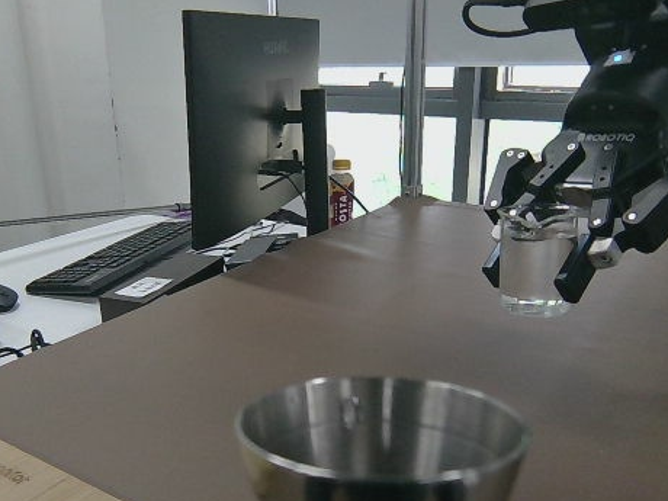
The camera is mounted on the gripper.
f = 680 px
am i right that the spot at pixel 299,318 is further from camera than the spot at pixel 302,455
Yes or no?
yes
am i right that the spot at pixel 385,254 is further from camera than the spot at pixel 121,481
Yes or no?
yes
am i right that the spot at pixel 84,310 is further from camera than the spot at pixel 6,80
Yes or no?
no
Report the depth value at the spot at pixel 12,318.
1.041 metres
Tell me how far it is between the spot at pixel 385,254 and the spot at pixel 6,80.
1.930 metres
